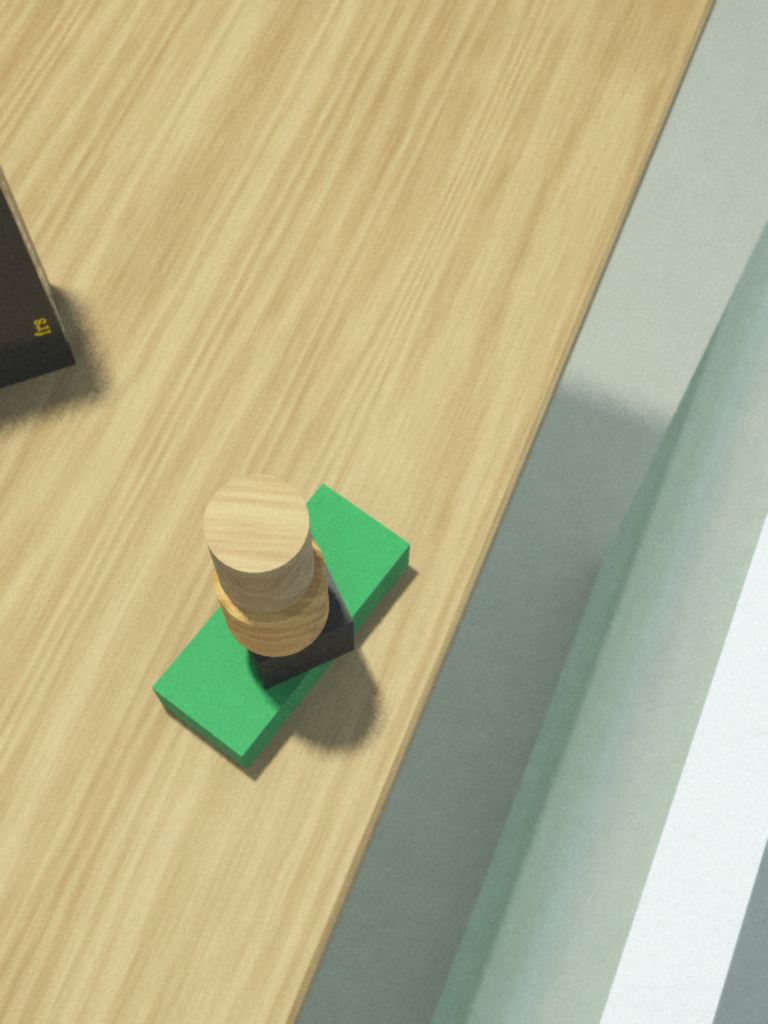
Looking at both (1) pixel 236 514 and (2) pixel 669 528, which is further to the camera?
(2) pixel 669 528

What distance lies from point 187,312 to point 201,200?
49 mm

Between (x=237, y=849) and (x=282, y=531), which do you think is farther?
(x=237, y=849)

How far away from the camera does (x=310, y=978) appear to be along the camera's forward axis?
0.398 metres

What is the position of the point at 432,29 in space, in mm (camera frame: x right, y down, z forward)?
(20, -195, 533)

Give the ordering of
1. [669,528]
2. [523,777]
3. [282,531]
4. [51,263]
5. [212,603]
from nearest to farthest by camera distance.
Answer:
[282,531] < [212,603] < [51,263] < [669,528] < [523,777]

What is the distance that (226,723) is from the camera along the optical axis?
0.405 metres

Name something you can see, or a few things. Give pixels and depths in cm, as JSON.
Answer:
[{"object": "cylinder", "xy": [260, 542], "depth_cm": 32.7}]

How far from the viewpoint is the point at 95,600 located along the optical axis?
0.441 meters

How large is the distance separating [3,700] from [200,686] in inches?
2.72

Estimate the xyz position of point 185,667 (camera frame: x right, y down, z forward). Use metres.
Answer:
(-0.062, 0.048, 0.411)

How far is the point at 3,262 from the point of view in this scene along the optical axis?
0.406m

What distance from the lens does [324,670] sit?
43.1 cm

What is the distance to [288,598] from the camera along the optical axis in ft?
1.145

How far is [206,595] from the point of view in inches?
17.39

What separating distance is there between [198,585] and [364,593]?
0.197 ft

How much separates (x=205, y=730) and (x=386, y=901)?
77.0 cm

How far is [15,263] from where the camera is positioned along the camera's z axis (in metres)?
0.409
